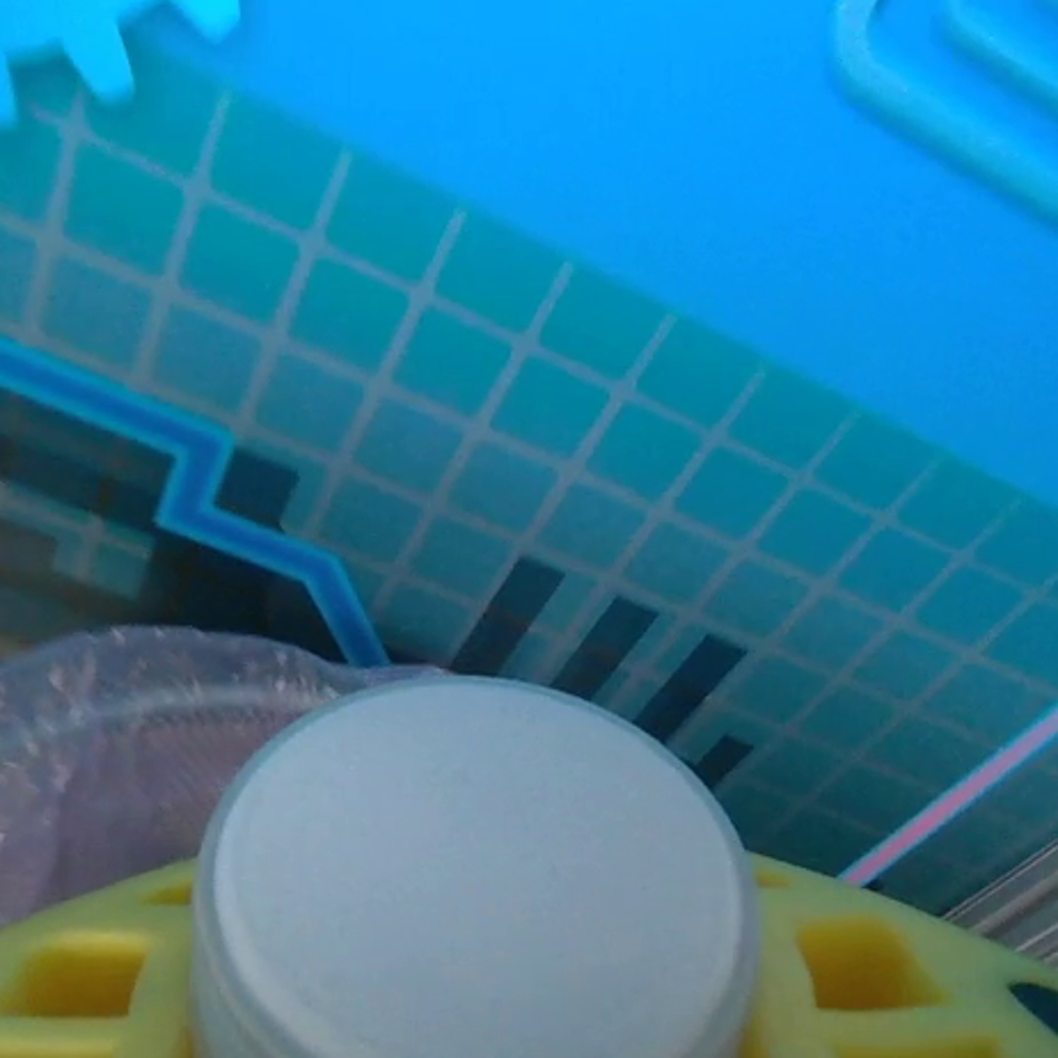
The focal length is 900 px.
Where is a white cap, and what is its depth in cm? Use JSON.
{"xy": [472, 891], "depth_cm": 6.2}
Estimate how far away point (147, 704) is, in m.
0.23
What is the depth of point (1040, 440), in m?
0.31
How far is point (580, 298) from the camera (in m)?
0.28
